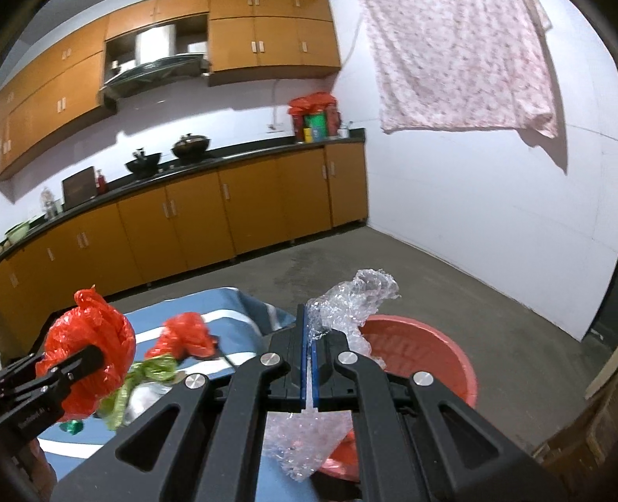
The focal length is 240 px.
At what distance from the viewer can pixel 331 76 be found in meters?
1.79

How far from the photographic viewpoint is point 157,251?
1.42 m

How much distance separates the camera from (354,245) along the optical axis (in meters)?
1.77

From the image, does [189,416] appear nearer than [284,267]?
Yes

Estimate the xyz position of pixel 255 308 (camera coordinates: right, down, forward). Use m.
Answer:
(-0.145, 0.155, 0.632)

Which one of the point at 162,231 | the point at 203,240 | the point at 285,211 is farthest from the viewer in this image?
the point at 285,211

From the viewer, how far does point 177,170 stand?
134.8 cm

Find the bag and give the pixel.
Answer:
[90,337]

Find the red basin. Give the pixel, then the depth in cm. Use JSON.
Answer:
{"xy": [438, 360], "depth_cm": 30.7}

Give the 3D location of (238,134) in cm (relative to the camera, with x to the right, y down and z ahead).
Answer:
(-60.9, -100.0, 183.4)

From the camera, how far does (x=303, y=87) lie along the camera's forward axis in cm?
188.9

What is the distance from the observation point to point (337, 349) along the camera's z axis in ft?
0.29

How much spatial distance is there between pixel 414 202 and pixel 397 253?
0.37 m

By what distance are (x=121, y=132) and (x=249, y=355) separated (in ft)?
7.04

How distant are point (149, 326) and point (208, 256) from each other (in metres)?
1.25

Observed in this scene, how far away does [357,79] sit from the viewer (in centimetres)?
152.5

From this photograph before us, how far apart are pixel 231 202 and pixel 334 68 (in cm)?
145.0

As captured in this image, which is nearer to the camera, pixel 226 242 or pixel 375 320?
pixel 375 320

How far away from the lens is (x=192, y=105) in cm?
157.4
